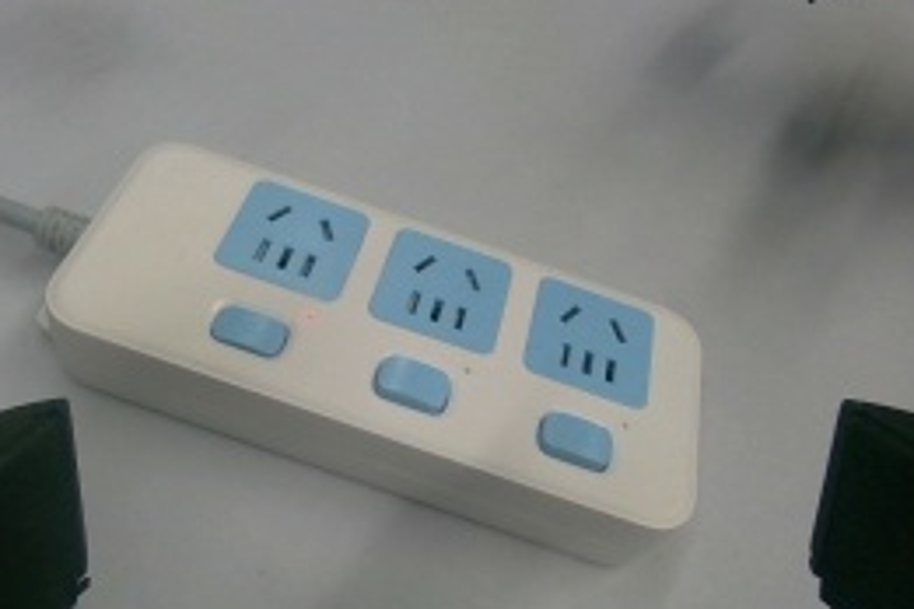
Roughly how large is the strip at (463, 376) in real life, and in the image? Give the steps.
True size ~ 16.6 cm
Endpoints: (76, 242), (694, 457)
Apparent size = sqrt((694 - 76)**2 + (457 - 242)**2) = 654 px
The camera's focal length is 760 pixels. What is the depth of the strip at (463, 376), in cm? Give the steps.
Distance from the camera = focal length * true size / apparent size = 760 * 16.6 / 654 = 19.3 cm
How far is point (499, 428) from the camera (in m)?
0.184
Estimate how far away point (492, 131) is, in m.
0.290
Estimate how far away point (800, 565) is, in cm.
21.3
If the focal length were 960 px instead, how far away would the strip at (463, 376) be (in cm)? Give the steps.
Distance from the camera = focal length * true size / apparent size = 960 * 16.6 / 654 = 24.4 cm
